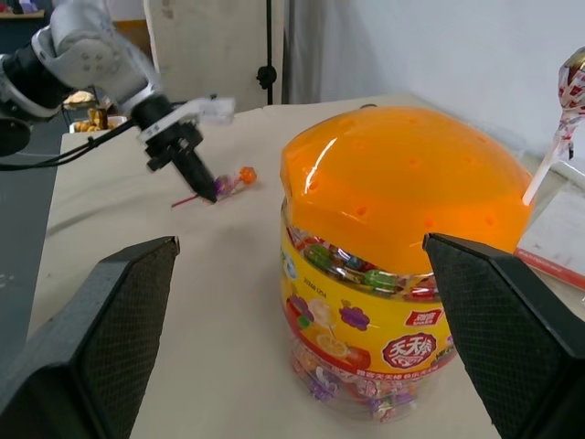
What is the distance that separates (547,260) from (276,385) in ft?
1.124

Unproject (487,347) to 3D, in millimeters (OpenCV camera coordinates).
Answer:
(41, 26, 72)

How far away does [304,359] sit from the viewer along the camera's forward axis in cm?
27.7

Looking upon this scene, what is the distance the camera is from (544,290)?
0.217 feet

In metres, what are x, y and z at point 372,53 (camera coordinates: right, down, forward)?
(0.245, -0.469, 1.026)

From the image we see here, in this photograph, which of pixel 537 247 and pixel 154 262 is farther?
pixel 537 247

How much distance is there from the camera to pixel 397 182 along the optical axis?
0.171 metres

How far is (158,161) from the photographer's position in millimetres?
397

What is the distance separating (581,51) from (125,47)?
1.208 feet

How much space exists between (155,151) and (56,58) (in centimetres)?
12.0

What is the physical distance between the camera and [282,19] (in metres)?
1.084

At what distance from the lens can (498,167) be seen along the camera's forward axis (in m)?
0.181

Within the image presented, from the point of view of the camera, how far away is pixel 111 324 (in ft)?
0.207

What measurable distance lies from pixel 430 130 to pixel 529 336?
15.6cm

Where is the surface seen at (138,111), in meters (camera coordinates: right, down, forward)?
(-0.157, -0.113, 0.382)

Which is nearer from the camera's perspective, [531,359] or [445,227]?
[531,359]

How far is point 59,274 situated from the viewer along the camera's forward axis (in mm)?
388

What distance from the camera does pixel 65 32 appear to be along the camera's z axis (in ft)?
1.035

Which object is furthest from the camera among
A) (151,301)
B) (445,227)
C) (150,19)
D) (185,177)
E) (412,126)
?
(150,19)

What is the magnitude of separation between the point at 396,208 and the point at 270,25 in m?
1.078

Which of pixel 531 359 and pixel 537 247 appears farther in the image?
pixel 537 247

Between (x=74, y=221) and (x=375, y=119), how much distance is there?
408 millimetres

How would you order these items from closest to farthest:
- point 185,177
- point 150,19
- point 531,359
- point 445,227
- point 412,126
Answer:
point 531,359
point 445,227
point 412,126
point 185,177
point 150,19
